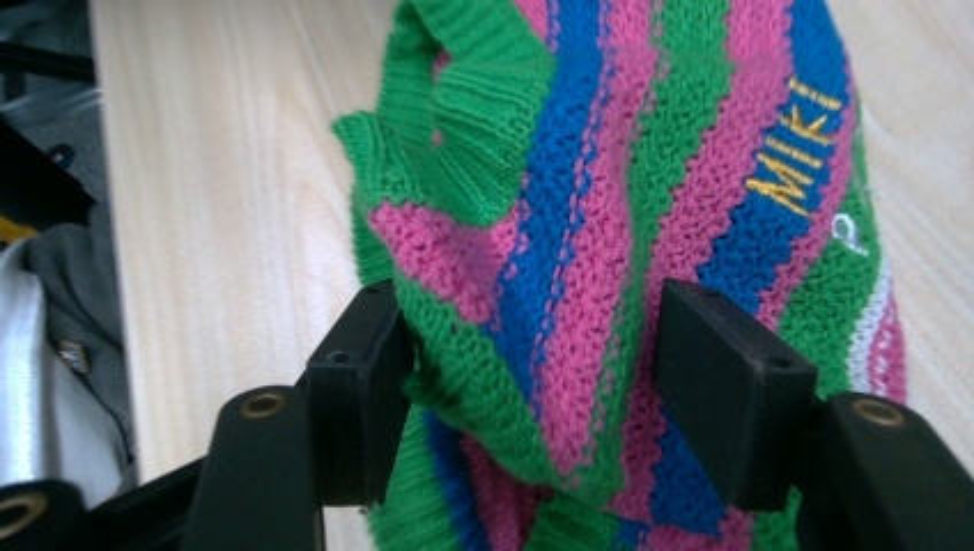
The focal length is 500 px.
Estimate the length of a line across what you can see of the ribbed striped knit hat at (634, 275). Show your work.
True size ≈ 12.1 cm
Opposite edges: (359, 275), (890, 275)
Size in pixels = 890 - 359 = 531 px
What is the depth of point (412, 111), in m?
0.138
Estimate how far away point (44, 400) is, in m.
0.228
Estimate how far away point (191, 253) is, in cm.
16.3
